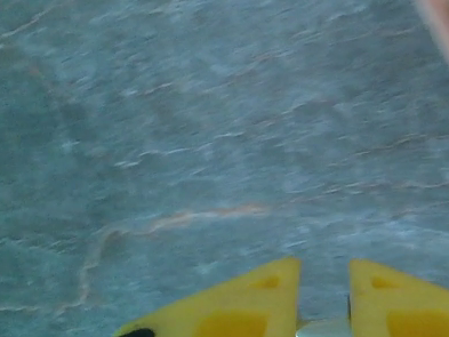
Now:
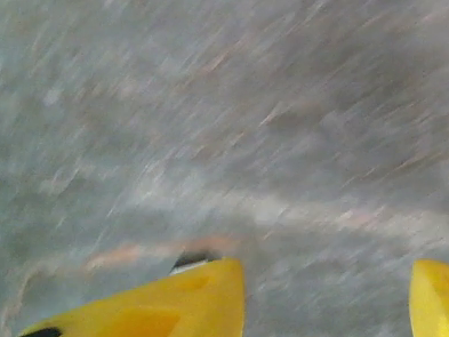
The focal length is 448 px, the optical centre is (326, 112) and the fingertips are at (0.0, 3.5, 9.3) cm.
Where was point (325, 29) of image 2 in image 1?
[335, 38]
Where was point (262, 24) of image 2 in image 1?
[288, 35]
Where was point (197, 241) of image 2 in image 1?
[237, 208]
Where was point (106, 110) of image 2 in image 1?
[170, 103]
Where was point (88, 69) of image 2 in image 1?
[158, 71]
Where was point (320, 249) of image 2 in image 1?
[335, 212]
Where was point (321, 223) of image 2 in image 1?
[335, 190]
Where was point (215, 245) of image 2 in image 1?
[252, 211]
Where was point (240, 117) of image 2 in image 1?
[272, 107]
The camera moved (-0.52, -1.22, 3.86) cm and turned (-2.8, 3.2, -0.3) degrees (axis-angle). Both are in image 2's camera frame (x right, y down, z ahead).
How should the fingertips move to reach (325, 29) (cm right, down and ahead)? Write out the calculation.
Match in image 1: (335, 38)
Lens distortion: small
Without the rotation = (335, 38) rotated by (2.8, -3.2, 0.3) degrees = (310, 15)
Disparity in x = 310 - 325 = -15 px
Pixels from centre = 310 - 326 = -16 px
Depth = (focal length * move right - pixels from centre * move ahead) / disparity = (448 * (-0.52) - (-16) * 3.86) / (-15) = (-232.96 - (-61.76)) / (-15) = -171.2 / (-15) = 11.4 cm
Right of the camera = (x - centre x) * depth / focal length = (325 - 326) * 11.4 / 448 = 0.0 cm
Down from the camera = (y - centre y) * depth / focal length = (29 - 112) * 11.4 / 448 = -2.1 cm
Offset = (right, down, depth) - fingertips = (0.0, -2.1, 11.4) - (0.0, 3.5, 9.3) = (0.0, -5.6, 2.1) cm
Between the fingers? no
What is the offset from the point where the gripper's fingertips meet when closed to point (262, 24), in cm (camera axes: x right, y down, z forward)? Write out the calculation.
Match in image 1: (288, 35)
Lens distortion: small
Without the rotation = (288, 35) rotated by (2.8, -3.2, 0.3) degrees = (263, 11)
Disparity in y = 11 - 24 = -13 px
Pixels from centre = 11 - 112 = -101 px
Depth = (focal length * move down - pixels from centre * move ahead) / disparity = (448 * (-1.22) - (-101) * 3.86) / (-13) = (-546.56 - (-389.86)) / (-13) = -156.7 / (-13) = 12.1 cm
Right of the camera = (x - centre x) * depth / focal length = (262 - 326) * 12.1 / 448 = -1.7 cm
Down from the camera = (y - centre y) * depth / focal length = (24 - 112) * 12.1 / 448 = -2.4 cm
Offset = (right, down, depth) - fingertips = (-1.7, -2.4, 12.1) - (0.0, 3.5, 9.3) = (-1.7, -5.9, 2.8) cm
Between the fingers? no
